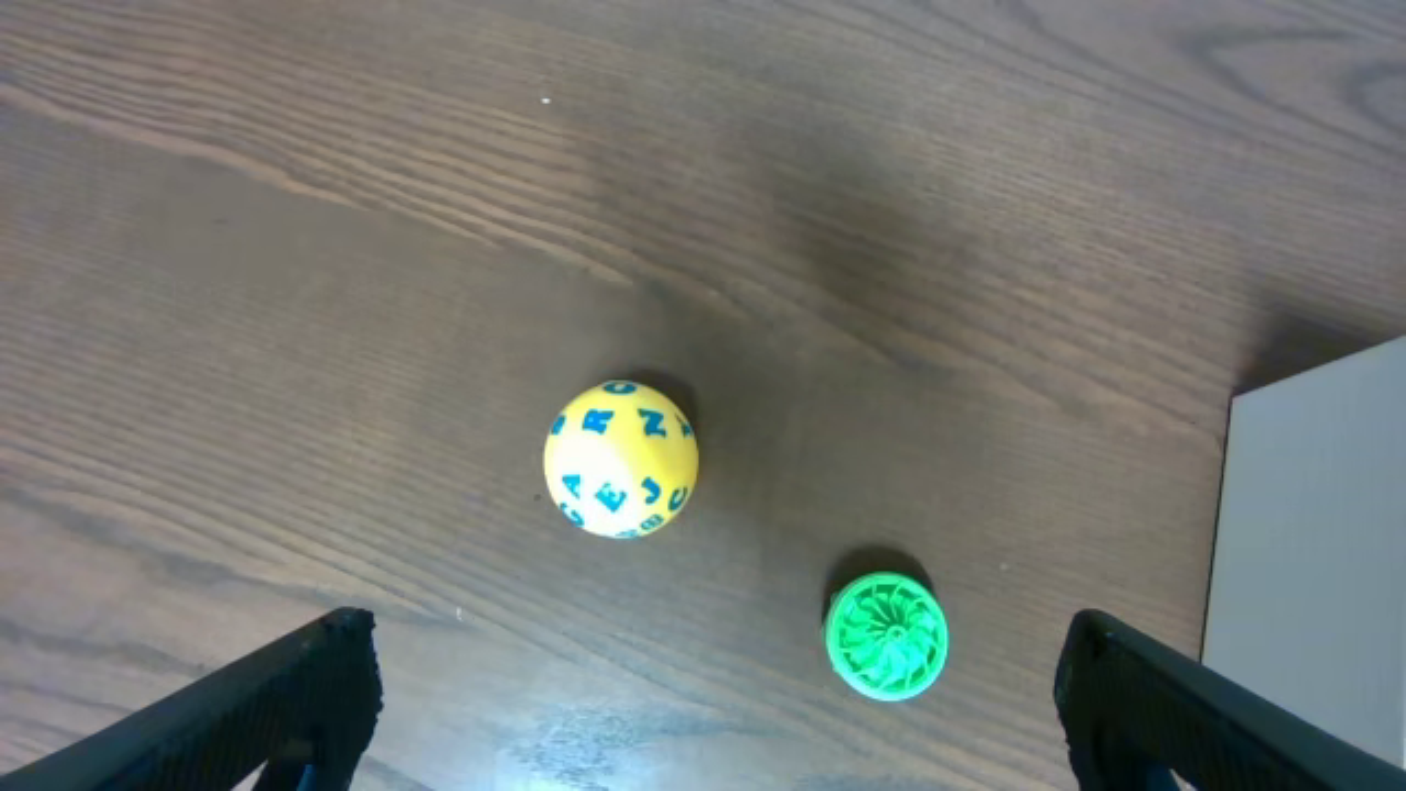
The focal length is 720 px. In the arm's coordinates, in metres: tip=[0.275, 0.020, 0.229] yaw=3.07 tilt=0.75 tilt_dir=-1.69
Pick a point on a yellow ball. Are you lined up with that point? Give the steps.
Yellow ball: at (622, 447)
Going straight down, the gripper lands at: (684, 624)
Gap right in the image ≈ -0.026 m
Gap up in the image ≈ 0.067 m
Image right, in the arm's axes = (cos(yaw), sin(yaw)) = (cos(3.07), sin(3.07)) = (-0.997, 0.072)
Image up, in the arm's axes = (-sin(yaw), cos(yaw)) = (-0.072, -0.997)
Move = gap right · image right + gap up · image up = -0.026 · (-0.997, 0.072) + 0.067 · (-0.072, -0.997) = (0.021, -0.069) m
Goal = tip + move = (0.275, 0.020) + (0.021, -0.069) = (0.296, -0.049) m
Distance to move = √(0.021² + (-0.069)²) = 0.072 m
Lined up (within 0.02 m)? 0.072 ≥ 0.02, so no
